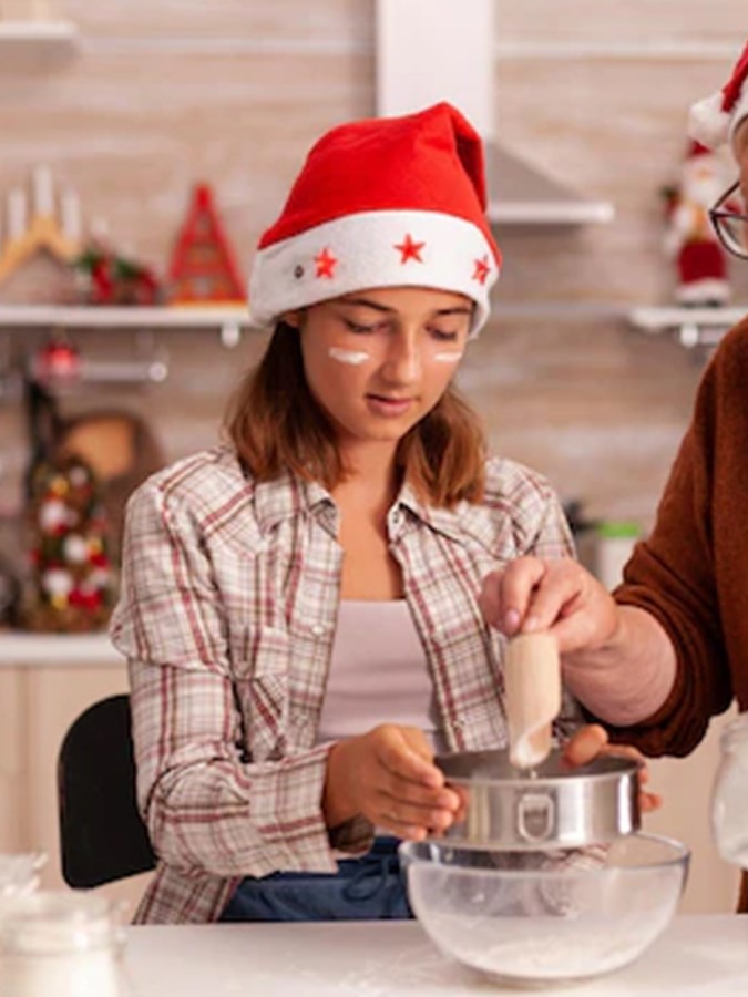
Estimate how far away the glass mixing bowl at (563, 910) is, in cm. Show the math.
Edge pixels: (408, 897), (685, 886)
Physical size ≈ 19.7 cm
Apparent size = √((685 - 408)² + (897 - 886)²) = 277 px
Focal length ≈ 2040 px
Depth = focal length · physical size / apparent size = 2040 · 19.7 / 277 = 145.1 cm
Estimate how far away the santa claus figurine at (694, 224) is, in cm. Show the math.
Edge pixels: (695, 141), (700, 306)
Physical size ≈ 33.7 cm
Apparent size = √((700 - 695)² + (306 - 141)²) = 165 px
Depth = focal length · physical size / apparent size = 2040 · 33.7 / 165 = 416.7 cm
